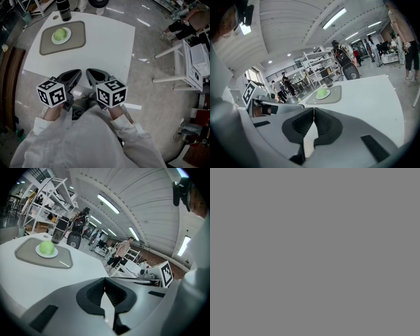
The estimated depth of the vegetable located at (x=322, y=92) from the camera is 0.44 meters.
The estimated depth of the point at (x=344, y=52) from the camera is 0.89 meters.
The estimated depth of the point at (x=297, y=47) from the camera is 2.31 meters.
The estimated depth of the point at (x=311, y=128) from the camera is 0.21 meters.
